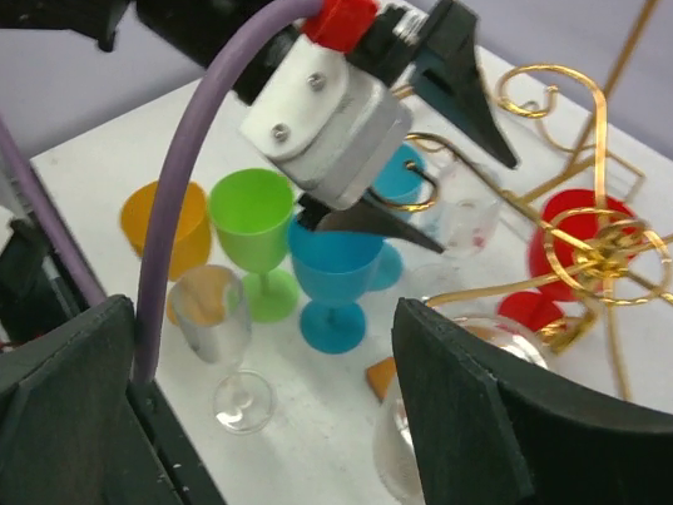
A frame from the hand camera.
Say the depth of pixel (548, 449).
Roughly 7 cm.

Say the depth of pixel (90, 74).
Roughly 76 cm.

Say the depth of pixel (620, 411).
Roughly 8 cm.

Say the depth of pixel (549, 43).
Roughly 82 cm.

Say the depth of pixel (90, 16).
Roughly 23 cm.

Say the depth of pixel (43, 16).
Roughly 24 cm.

